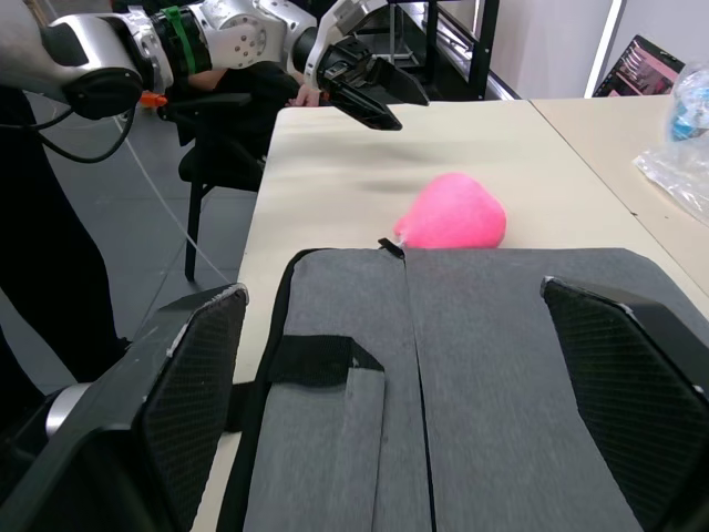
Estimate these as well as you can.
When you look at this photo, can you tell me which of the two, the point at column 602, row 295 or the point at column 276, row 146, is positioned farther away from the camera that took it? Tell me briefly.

My answer is the point at column 276, row 146.

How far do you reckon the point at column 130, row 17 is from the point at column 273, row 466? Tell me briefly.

Close to 395 millimeters.

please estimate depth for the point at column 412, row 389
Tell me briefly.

I'd say 236 millimeters.

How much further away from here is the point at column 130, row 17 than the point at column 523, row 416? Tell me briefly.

Close to 161 millimeters.

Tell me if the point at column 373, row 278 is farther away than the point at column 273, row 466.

Yes.

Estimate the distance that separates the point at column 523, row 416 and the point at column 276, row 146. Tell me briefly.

It comes to 396 millimeters.

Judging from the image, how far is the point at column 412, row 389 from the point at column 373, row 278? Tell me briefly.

The distance is about 96 millimeters.

